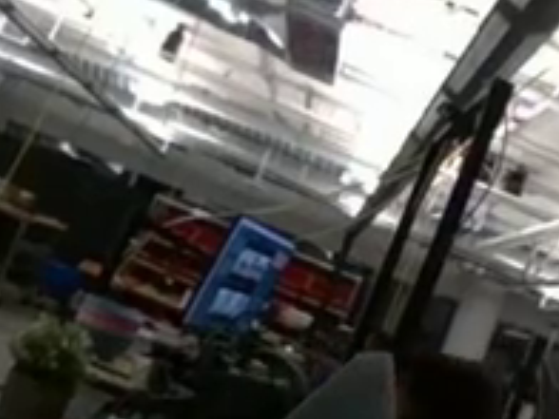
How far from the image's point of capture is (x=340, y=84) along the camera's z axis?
19.601 ft

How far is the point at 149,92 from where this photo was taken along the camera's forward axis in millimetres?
6147

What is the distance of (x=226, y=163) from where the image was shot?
20.100 ft

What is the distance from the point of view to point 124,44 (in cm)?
613.3
